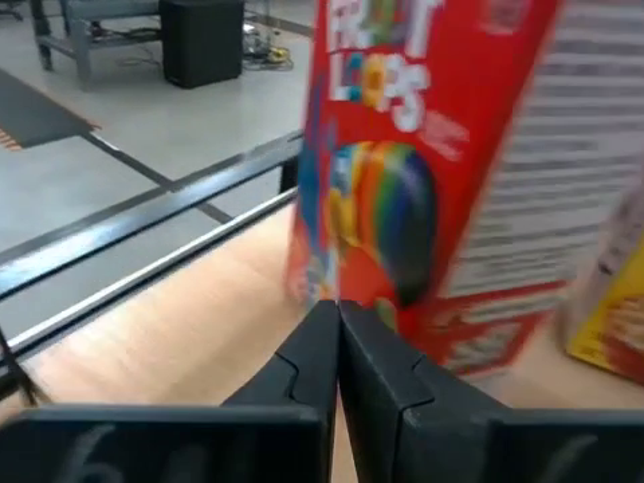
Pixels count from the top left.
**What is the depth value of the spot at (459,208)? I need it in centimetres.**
I'd estimate 9.2 centimetres.

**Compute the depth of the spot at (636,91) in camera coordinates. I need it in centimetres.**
The depth is 8.3 centimetres.

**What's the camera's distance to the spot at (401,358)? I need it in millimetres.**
Its depth is about 73 millimetres.

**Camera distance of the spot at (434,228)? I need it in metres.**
It's about 0.098 metres away.

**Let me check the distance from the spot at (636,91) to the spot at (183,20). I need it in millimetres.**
My estimate is 3409 millimetres.

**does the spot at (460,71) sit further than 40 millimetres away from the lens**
yep

